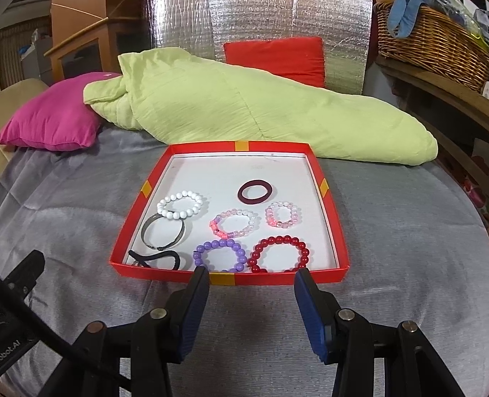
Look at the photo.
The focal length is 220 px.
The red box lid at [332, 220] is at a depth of 10 inches.
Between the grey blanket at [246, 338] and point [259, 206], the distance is 7 inches.
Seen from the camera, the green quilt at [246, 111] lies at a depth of 16 inches.
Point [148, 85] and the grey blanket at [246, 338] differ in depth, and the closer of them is the grey blanket at [246, 338].
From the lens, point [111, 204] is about 13 inches away.
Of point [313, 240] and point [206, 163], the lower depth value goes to point [313, 240].
